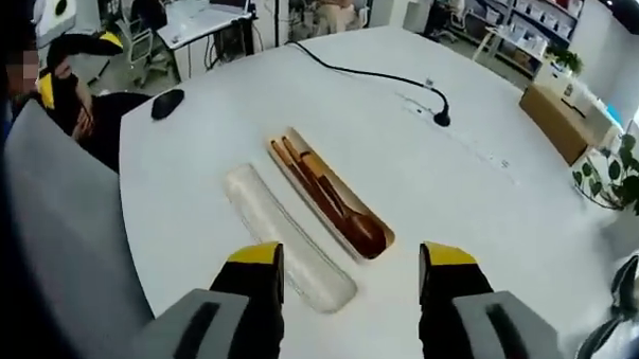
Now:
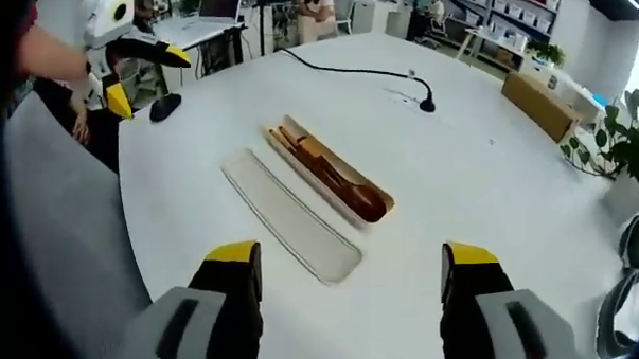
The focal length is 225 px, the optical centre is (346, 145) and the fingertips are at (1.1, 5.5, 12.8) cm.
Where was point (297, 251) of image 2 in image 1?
[294, 281]
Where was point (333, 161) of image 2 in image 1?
[335, 183]
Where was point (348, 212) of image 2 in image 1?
[347, 245]
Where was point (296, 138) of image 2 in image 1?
[299, 152]
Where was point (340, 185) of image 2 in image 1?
[341, 213]
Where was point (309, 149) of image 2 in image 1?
[312, 167]
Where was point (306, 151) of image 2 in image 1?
[309, 169]
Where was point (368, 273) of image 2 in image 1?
[361, 307]
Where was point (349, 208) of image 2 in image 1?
[348, 241]
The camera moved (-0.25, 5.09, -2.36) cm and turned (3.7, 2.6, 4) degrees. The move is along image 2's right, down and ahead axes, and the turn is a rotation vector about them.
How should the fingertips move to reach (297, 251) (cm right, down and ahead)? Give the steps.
Same point in image 1: (294, 281)
Lens distortion: too large to triangulate
Depth by eye: about 22.1 cm
Right of the camera: about -5.4 cm
Down from the camera: about 11.6 cm
Offset = (right, down, depth) - fingertips = (-5.4, 11.6, 22.1) - (1.1, 5.5, 12.8) = (-6.5, 6.1, 9.3) cm
Between the fingers? no
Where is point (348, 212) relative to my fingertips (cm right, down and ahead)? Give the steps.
Same point in image 1: (347, 245)
Lens distortion: too large to triangulate
Depth by eye: about 25.1 cm
Right of the camera: about 0.2 cm
Down from the camera: about 7.8 cm
Offset = (right, down, depth) - fingertips = (0.2, 7.8, 25.1) - (1.1, 5.5, 12.8) = (-0.9, 2.3, 12.3) cm
Between the fingers? no
